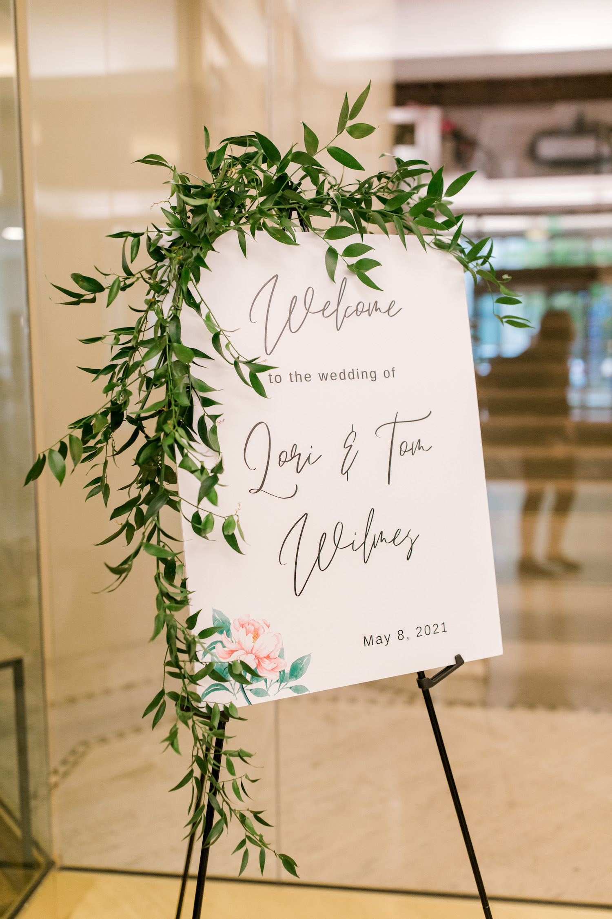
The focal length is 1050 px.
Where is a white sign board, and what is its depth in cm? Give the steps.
Pixel: (344, 472)
Edges: (348, 241), (348, 682)
Apparent span = 682 - 241 = 441 px
True span ≈ 61.0 cm
Depth = focal length × true span / apparent span = 1050 × 61.0 / 441 = 145.2 cm
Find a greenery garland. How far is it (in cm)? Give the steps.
Pixel: (185, 399)
Edges: (191, 829), (345, 96)
Apparent span = √((345 - 191)² + (829 - 96)²) = 749 px
True span ≈ 98.5 cm
Depth = focal length × true span / apparent span = 1050 × 98.5 / 749 = 138.1 cm
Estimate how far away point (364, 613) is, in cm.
147.2
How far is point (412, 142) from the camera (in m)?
2.120
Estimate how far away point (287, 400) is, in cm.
143.2
